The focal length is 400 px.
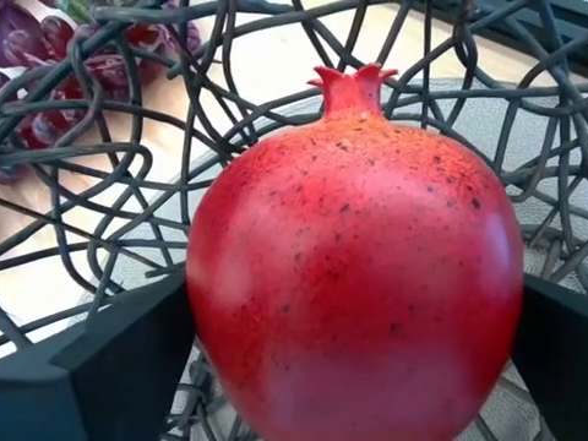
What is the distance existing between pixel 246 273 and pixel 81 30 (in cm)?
23.4

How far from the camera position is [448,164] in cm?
7.3

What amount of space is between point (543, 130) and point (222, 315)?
0.544ft

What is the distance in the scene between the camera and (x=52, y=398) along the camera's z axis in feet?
0.186

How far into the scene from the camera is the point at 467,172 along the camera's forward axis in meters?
0.074

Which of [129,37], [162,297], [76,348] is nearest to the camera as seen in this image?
[76,348]

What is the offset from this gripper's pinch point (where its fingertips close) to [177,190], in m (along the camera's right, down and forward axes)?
(-0.067, -0.031, 0.068)

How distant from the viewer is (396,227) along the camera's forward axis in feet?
0.220

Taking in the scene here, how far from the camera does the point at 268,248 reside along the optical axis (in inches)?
2.80

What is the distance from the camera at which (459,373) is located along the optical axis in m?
0.072

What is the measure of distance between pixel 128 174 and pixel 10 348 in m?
0.157

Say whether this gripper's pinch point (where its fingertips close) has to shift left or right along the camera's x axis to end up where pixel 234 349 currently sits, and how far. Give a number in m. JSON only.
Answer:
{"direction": "left", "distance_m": 0.026}

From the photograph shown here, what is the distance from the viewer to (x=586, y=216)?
0.158 meters

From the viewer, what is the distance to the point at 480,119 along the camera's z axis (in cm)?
17.8

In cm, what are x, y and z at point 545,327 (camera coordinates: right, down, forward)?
(5.3, 2.2, 8.0)

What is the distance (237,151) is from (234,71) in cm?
9.1

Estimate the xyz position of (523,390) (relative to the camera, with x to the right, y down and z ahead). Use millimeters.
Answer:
(93, 69, 155)

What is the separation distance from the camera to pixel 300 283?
0.069 metres

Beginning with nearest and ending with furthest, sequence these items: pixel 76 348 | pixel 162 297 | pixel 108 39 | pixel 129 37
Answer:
pixel 76 348 < pixel 162 297 < pixel 108 39 < pixel 129 37

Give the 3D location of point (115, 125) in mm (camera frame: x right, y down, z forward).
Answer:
(-118, -63, 265)

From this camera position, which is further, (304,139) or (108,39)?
(108,39)

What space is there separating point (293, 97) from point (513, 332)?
0.435 ft

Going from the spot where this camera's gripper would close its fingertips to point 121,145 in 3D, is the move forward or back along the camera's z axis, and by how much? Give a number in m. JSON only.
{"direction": "forward", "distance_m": 0.043}

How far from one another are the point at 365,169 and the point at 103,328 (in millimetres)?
55

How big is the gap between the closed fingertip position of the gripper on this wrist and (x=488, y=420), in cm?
10.1
